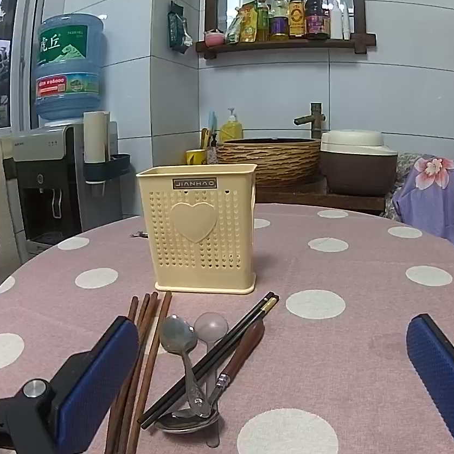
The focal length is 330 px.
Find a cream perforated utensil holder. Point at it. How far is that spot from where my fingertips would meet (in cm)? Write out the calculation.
Where the fingertips would meet: at (274, 315), depth ≈ 12.9 cm
Cream perforated utensil holder: at (198, 230), depth ≈ 39.2 cm
Ahead = object depth - fingertip depth = 39.2 - 12.9 = 26.3 cm
Right of the fingertips ≈ -8.9 cm
Down from the fingertips ≈ -2.7 cm
Distance = √(ahead² + right² + down²) = √(26.3² + (-8.9)² + (-2.7)²) = 27.9 cm
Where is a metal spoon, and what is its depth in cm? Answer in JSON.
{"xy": [180, 351], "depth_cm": 29.5}
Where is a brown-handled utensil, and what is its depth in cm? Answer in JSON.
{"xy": [240, 355], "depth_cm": 28.7}
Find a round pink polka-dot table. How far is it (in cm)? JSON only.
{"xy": [324, 447], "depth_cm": 19.4}
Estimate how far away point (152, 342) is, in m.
0.307
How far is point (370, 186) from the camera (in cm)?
92.4
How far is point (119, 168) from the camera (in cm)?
104.3
